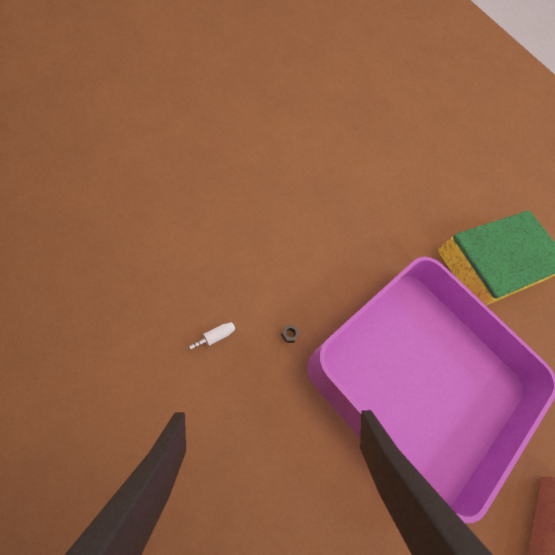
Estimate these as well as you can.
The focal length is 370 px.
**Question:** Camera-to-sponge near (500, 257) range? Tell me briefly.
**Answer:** Somewhere near 0.352 m.

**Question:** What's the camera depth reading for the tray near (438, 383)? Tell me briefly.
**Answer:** Estimated at 0.314 m.

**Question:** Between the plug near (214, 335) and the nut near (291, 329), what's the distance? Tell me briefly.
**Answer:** Estimated: 0.064 m.

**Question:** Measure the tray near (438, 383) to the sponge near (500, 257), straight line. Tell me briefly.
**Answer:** Somewhere around 0.137 m.

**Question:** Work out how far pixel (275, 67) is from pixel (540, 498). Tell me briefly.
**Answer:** Just about 0.507 m.

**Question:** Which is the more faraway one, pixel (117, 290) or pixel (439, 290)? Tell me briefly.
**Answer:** It would be pixel (439, 290).

